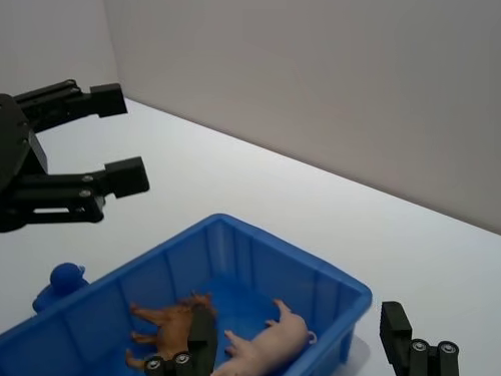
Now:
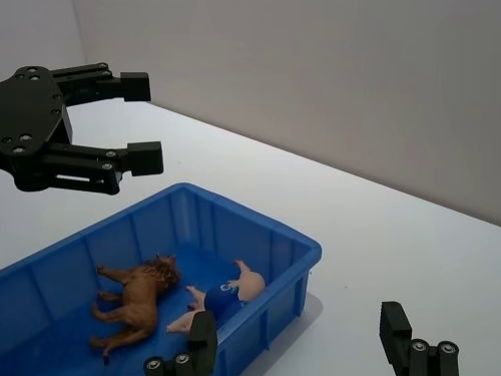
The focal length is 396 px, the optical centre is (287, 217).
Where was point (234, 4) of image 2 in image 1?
[269, 20]
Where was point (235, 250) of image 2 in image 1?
[275, 287]
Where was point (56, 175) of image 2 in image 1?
moved
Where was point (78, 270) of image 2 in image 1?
[111, 311]
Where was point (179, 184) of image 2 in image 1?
[216, 216]
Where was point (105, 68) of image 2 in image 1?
moved
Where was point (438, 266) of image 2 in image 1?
[494, 304]
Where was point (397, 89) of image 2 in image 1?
[445, 108]
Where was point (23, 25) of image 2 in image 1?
[58, 44]
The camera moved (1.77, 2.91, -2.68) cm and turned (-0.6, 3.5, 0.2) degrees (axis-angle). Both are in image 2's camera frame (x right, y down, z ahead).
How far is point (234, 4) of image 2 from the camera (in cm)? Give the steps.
Match in image 1: (269, 20)
Lens distortion: small
Without the rotation = (269, 20) rotated by (0.6, -3.5, -0.2) degrees = (244, 14)
Shift in x = 244 - 234 = 10 px
Pixels from centre = 244 - 287 = -43 px
Depth = (focal length × move right - pixels from centre × move ahead) / shift = (396 × 1.77 - (-43) × (-2.68)) / 10 = (700.92 - 115.24) / 10 = 585.68 / 10 = 58.6 cm
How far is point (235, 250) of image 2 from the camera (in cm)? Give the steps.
Match in image 1: (275, 287)
Lens distortion: small
Without the rotation = (275, 287) rotated by (0.6, -3.5, -0.2) degrees = (251, 283)
Shift in y = 283 - 250 = 33 px
Pixels from centre = 283 - 217 = 66 px
Depth = (focal length × move down - pixels from centre × move ahead) / shift = (396 × 2.91 - 66 × (-2.68)) / 33 = (1152.36 - (-176.88)) / 33 = 1329.24 / 33 = 40.3 cm
